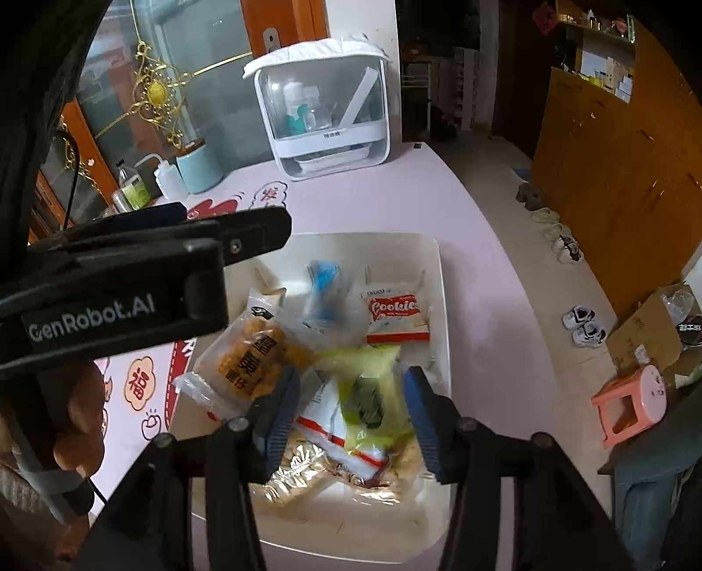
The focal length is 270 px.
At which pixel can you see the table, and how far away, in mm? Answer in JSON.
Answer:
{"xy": [474, 246], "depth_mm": 392}

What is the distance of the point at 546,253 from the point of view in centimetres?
130.7

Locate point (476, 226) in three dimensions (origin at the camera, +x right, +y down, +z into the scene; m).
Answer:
(0.217, -0.133, 0.419)

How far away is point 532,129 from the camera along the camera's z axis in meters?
1.791

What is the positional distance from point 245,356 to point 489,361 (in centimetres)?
26.7

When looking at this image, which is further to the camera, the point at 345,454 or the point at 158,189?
the point at 158,189

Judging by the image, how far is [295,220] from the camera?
474 mm

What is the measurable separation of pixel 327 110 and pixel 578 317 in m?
1.358

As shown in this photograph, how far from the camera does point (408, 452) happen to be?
213 millimetres

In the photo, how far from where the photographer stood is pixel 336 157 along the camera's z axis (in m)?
0.520

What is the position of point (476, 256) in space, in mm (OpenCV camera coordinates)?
(193, -72, 380)

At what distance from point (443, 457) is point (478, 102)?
3.340 m

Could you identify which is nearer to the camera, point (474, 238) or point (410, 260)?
point (410, 260)

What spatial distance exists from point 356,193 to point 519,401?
45.3 centimetres

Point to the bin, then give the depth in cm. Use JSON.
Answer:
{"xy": [441, 308], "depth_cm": 24.5}

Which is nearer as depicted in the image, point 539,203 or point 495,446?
point 495,446

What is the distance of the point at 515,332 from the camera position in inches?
11.88

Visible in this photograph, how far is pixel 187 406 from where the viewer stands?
21.5 cm

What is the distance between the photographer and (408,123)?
6.725 ft
